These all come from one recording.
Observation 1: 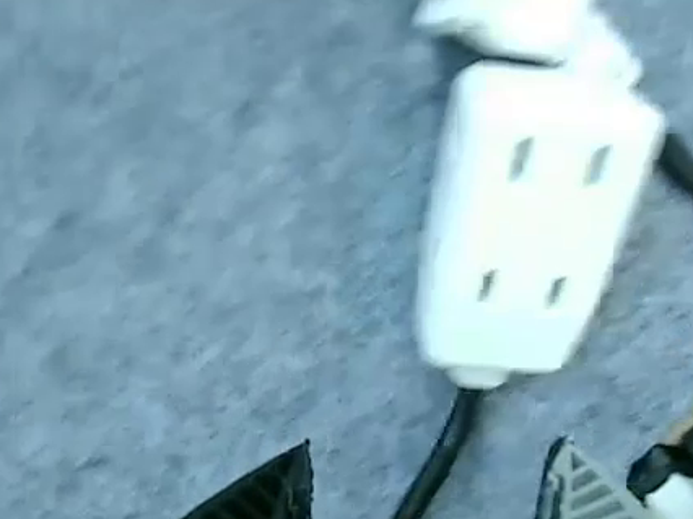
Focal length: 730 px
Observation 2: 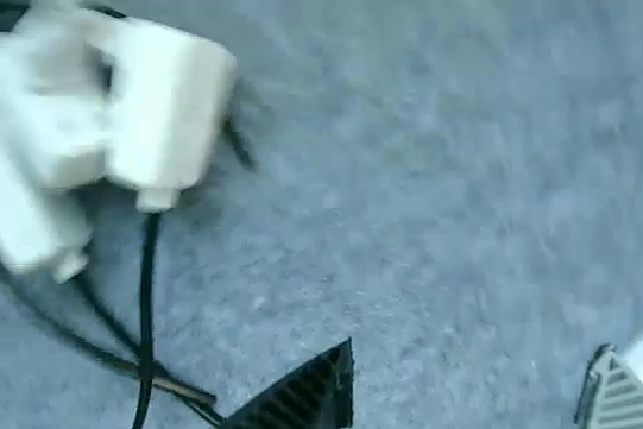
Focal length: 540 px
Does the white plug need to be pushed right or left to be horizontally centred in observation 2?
Right.
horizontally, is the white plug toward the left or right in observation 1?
Right.
